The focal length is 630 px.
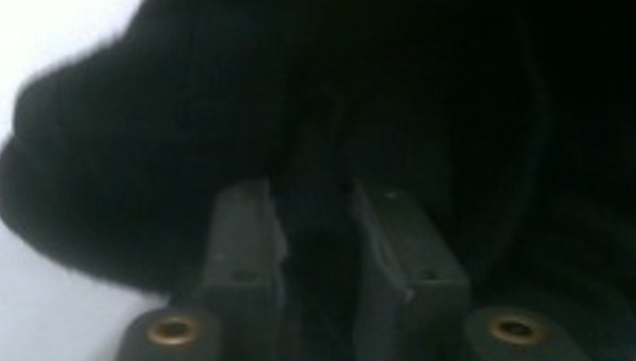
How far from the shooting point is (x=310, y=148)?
108mm

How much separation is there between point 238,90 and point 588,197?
76mm

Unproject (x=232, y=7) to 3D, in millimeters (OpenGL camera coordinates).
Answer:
(-14, 28, -101)

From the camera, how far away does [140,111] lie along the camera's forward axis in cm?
10.7

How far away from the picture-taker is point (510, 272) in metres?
0.116

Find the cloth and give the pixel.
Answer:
(533, 64)

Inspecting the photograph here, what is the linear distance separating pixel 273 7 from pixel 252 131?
0.020 m

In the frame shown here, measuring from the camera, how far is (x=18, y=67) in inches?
9.54

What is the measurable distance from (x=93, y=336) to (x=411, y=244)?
0.115 metres

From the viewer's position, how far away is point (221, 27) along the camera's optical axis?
0.101m

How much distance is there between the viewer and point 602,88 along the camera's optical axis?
0.133 meters

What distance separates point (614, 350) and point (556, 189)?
0.034 m

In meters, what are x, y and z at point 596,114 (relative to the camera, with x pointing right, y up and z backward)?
(0.056, 0.013, -0.134)

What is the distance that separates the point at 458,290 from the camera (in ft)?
0.245

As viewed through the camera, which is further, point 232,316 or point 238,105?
point 238,105

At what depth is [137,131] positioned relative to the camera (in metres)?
0.108

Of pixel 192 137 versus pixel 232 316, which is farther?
pixel 192 137

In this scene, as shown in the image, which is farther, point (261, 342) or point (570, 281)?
point (570, 281)
